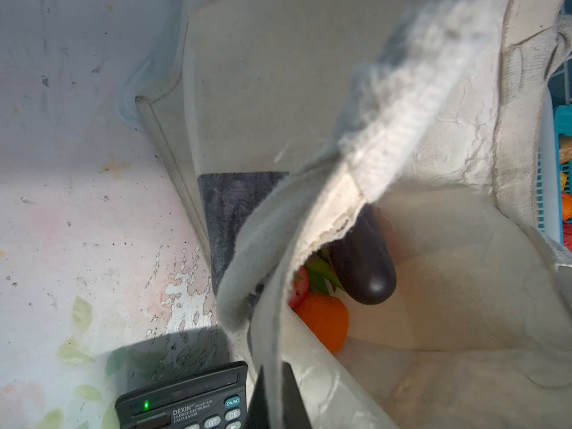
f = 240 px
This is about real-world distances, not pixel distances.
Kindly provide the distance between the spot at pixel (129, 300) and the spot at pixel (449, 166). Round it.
13 inches

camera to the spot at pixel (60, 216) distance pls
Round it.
8 inches

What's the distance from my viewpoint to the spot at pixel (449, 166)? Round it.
10 inches

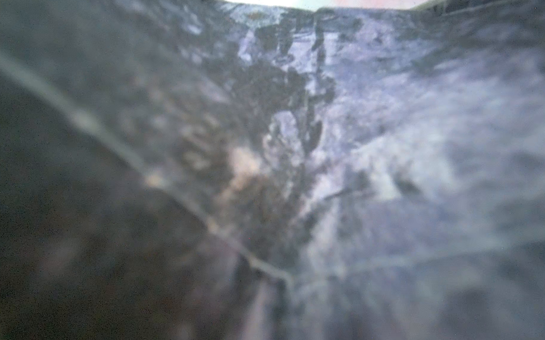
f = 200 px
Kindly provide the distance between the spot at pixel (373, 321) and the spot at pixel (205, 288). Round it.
2 inches

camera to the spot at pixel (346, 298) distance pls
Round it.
2 inches

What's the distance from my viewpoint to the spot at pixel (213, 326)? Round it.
3 inches

